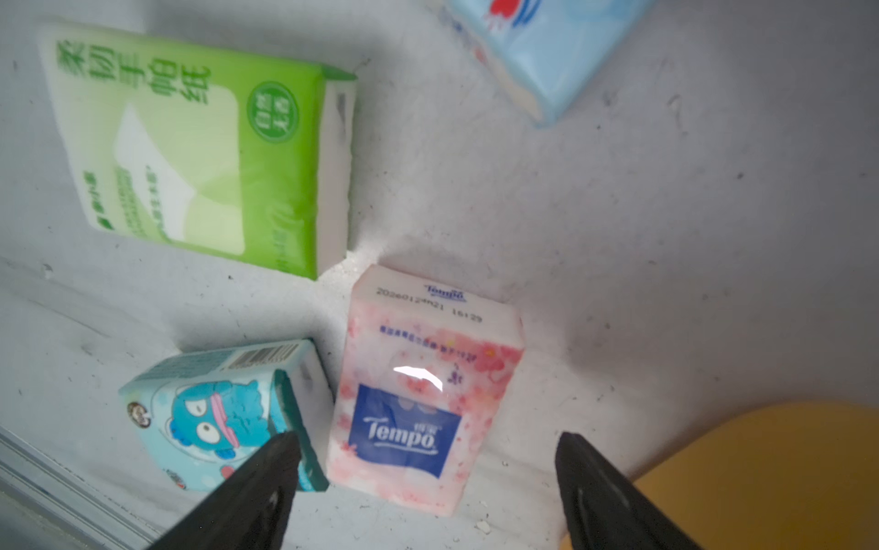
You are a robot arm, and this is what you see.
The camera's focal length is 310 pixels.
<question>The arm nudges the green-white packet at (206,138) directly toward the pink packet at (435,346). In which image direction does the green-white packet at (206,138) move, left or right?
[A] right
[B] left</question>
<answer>[A] right</answer>
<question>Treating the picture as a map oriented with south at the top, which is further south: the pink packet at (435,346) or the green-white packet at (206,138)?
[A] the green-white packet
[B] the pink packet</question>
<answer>[A] the green-white packet</answer>
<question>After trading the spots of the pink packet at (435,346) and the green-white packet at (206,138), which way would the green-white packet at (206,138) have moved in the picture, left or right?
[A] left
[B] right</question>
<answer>[B] right</answer>
